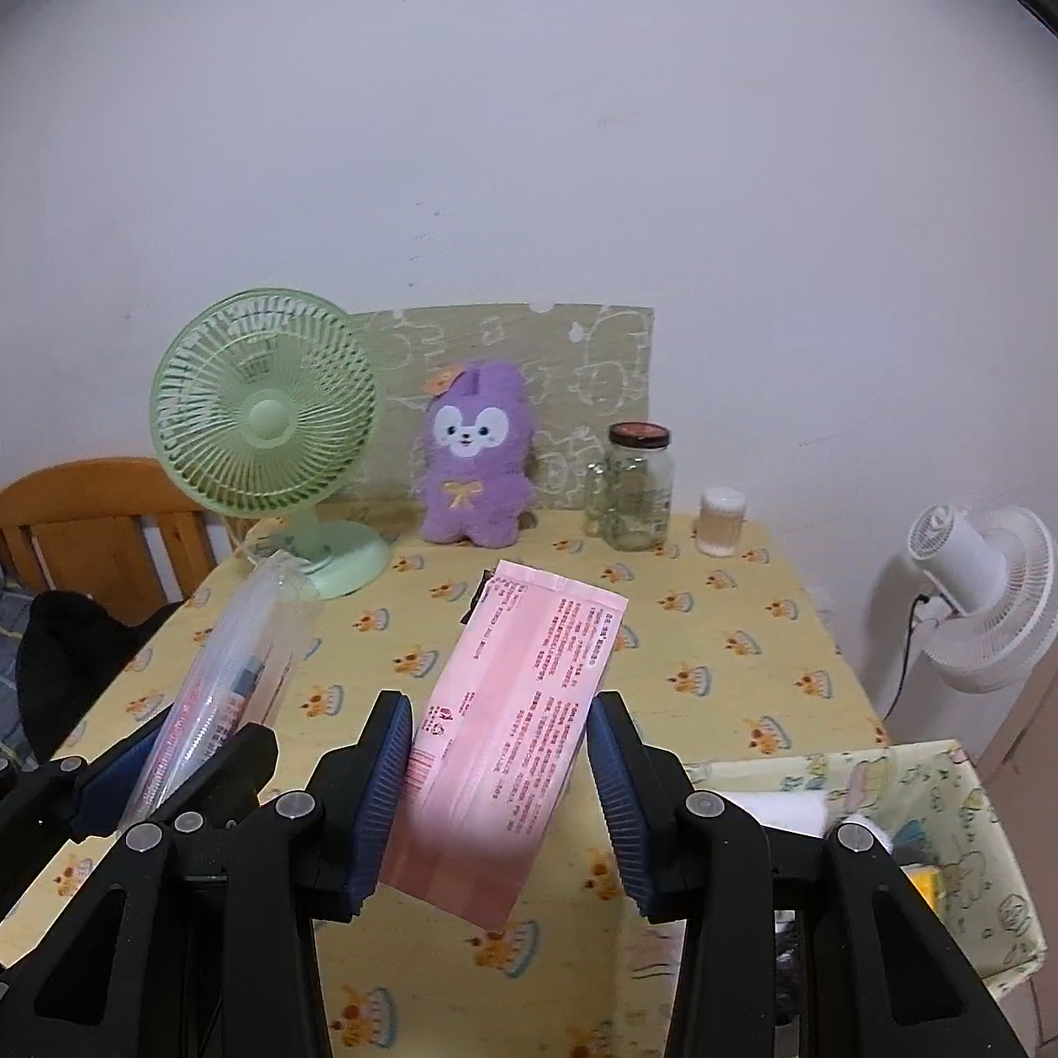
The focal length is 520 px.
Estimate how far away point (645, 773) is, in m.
0.086
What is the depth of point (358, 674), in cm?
42.5
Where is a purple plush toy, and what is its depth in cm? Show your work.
Pixel: (476, 430)
Edge pixels: (427, 455), (526, 455)
Span in the image = 526 - 427 = 99 px
Real span ≈ 11.7 cm
Depth = focal length · real span / span in the image = 520 · 11.7 / 99 = 61.5 cm
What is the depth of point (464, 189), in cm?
49.8
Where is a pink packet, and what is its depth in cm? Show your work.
Pixel: (504, 718)
Edge pixels: (425, 711), (571, 769)
Span in the image = √((571 - 425)² + (769 - 711)²) = 157 px
Real span ≈ 3.7 cm
Depth = focal length · real span / span in the image = 520 · 3.7 / 157 = 12.3 cm
